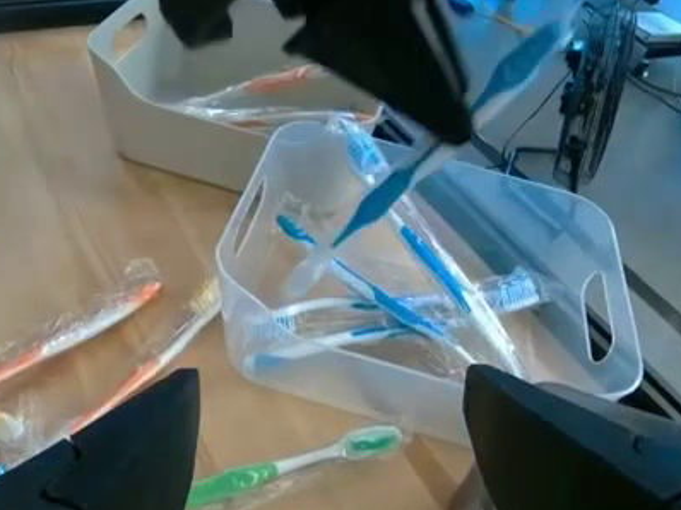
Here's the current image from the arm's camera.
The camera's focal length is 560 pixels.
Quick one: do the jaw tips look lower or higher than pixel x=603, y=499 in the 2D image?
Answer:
Higher.
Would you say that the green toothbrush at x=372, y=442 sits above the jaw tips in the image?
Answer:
No.
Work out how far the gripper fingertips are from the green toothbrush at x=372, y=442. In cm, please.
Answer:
19.0 cm.
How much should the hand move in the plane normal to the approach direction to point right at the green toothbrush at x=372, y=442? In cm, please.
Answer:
3.1 cm to the right, 11.8 cm down.
